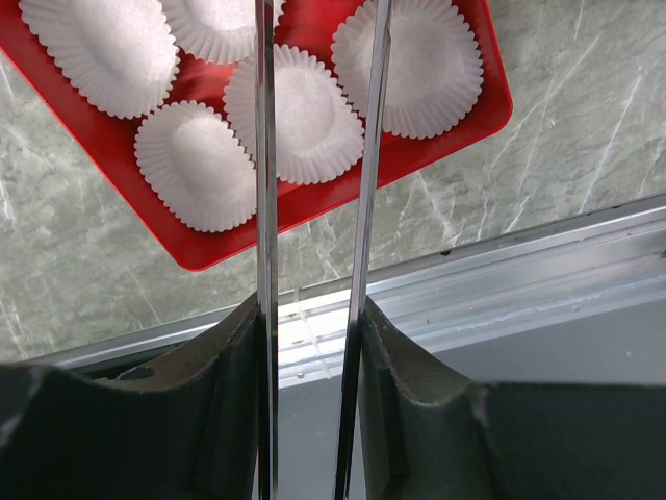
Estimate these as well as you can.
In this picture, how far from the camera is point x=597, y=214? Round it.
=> Roughly 30 cm
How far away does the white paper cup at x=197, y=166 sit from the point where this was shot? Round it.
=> Roughly 26 cm
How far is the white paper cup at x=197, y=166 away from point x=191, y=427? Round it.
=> Roughly 23 cm
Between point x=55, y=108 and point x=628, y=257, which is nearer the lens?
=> Point x=55, y=108
